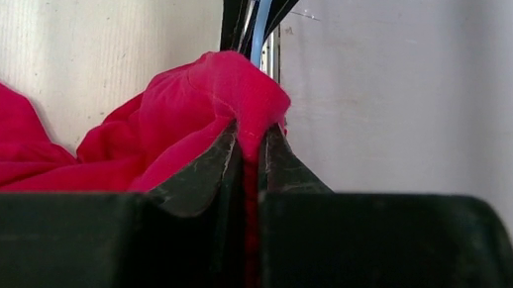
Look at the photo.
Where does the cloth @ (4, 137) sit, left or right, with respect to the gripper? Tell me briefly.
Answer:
Relative to the end effector, the cloth @ (4, 137) falls on the left.
